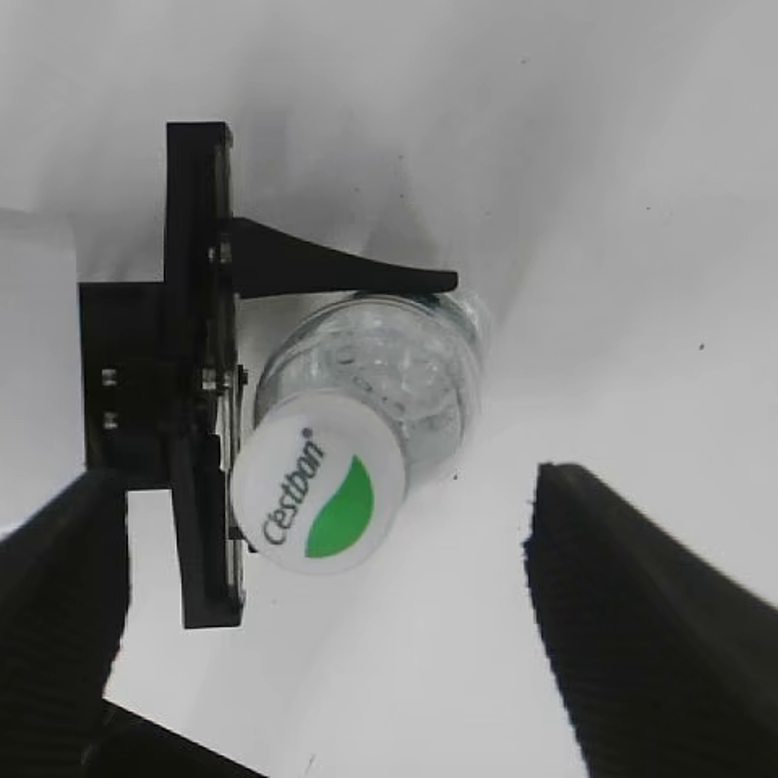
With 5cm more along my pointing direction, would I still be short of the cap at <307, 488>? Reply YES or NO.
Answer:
NO
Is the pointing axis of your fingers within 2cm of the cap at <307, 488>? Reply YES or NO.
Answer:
YES
